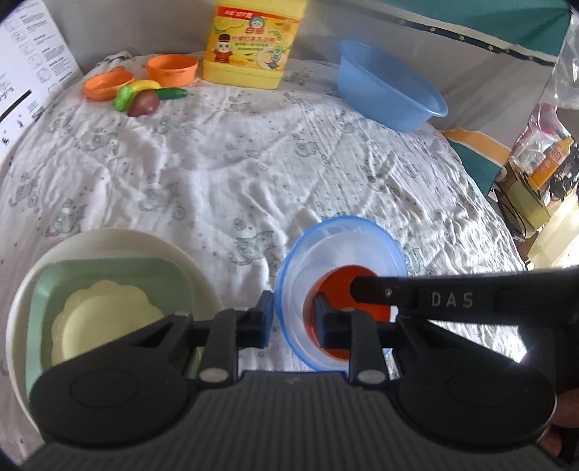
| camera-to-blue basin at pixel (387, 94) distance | 40.6 centimeters. |
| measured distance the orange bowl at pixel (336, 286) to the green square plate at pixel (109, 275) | 16.8 centimeters. |
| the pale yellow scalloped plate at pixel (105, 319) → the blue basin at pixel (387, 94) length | 49.8 centimeters. |
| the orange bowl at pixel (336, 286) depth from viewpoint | 15.7 centimeters. |
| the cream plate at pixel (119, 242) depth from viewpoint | 18.5 centimeters. |
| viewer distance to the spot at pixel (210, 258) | 21.7 centimeters. |
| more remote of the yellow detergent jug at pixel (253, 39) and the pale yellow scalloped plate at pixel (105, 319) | The yellow detergent jug. |
